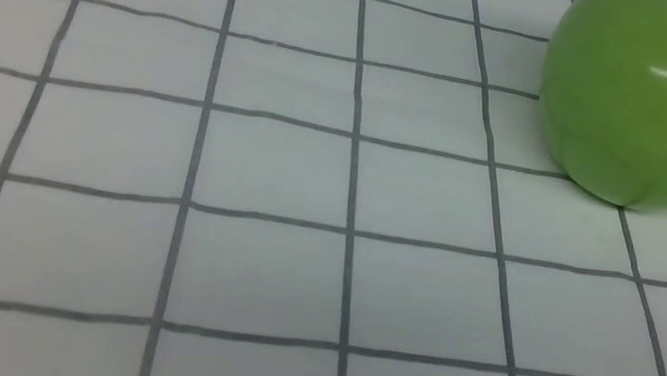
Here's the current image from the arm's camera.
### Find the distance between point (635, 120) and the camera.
About 24.6 centimetres from the camera.

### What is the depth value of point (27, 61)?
Approximately 26.9 centimetres.

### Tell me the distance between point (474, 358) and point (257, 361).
Estimated: 5.9 centimetres.

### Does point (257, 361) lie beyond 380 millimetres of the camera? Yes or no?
No.

